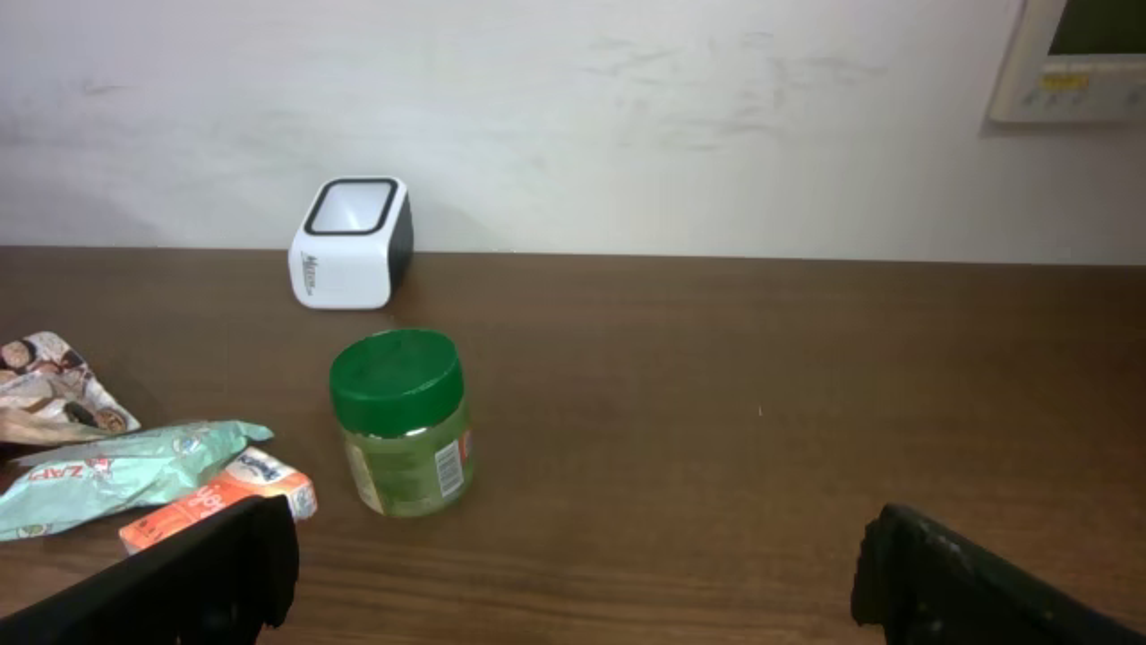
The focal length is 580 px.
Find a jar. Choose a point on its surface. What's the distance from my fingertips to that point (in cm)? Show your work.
Where the fingertips would meet: pixel (566, 533), depth: about 9.5 cm
Jar: pixel (396, 373), depth: about 29.0 cm
Forward = object depth - fingertip depth = 29.0 - 9.5 = 19.5 cm
Right of the fingertips: about -8.5 cm
Down from the fingertips: about -0.8 cm
Straight-line distance = sqrt(forward^2 + right^2 + down^2) = sqrt(19.5^2 + (-8.5)^2 + (-0.8)^2) = 21.3 cm
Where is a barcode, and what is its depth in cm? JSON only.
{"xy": [448, 457], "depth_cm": 30.4}
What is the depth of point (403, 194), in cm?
55.9
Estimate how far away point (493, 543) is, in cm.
30.1
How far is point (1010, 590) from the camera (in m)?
0.064
